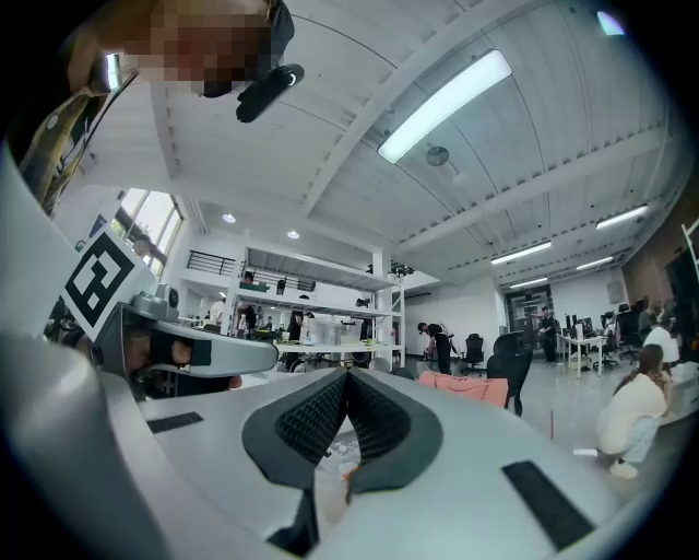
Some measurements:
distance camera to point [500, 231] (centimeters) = 218
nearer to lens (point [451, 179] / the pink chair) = pink chair
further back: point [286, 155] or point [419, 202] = point [419, 202]
